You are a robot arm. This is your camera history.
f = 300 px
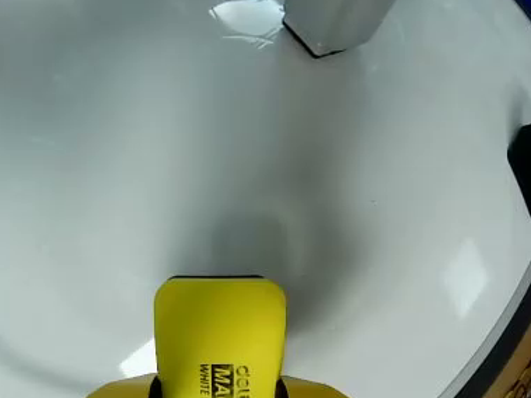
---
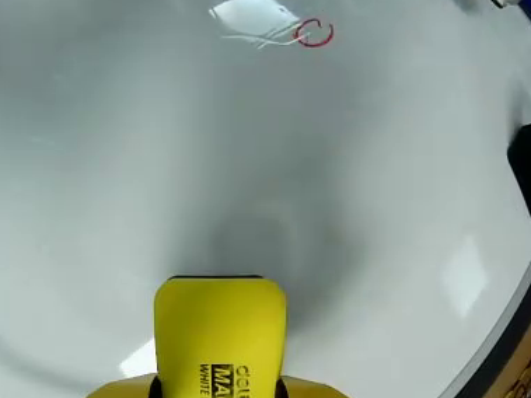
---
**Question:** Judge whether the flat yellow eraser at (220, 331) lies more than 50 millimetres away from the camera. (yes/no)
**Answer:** Yes

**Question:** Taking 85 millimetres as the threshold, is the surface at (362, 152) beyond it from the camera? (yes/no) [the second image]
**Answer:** Yes

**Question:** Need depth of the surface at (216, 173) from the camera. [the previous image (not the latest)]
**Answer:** Roughly 155 millimetres

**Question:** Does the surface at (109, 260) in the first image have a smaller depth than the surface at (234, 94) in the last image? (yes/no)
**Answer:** Yes

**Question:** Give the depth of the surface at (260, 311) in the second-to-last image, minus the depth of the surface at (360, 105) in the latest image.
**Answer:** -76 millimetres

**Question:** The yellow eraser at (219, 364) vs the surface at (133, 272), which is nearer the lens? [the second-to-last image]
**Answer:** The yellow eraser at (219, 364)

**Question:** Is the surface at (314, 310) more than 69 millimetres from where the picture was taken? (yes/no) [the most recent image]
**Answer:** Yes

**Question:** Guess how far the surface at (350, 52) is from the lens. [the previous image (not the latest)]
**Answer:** Roughly 183 millimetres

